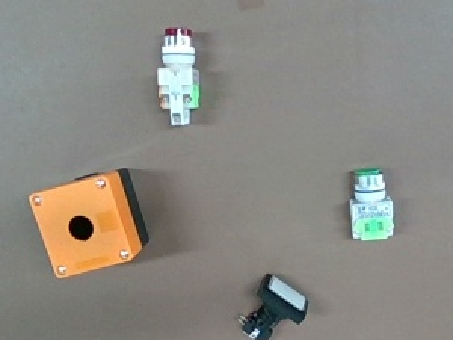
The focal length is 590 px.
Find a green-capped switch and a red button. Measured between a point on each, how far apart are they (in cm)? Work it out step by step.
Green-capped switch: pixel (370, 204), depth ~ 53.4 cm
Red button: pixel (177, 76), depth ~ 50.3 cm
Offset across the image ~ 20.2 cm
Depth offset = 53.4 - 50.3 = 3.1 cm
Straight-line distance = sqrt(offset across the image**2 + depth offset**2) = sqrt(20.2**2 + 3.1**2) = 20.4 cm
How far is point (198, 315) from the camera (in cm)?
58.4
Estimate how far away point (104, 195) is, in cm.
49.4
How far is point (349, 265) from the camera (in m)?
0.572
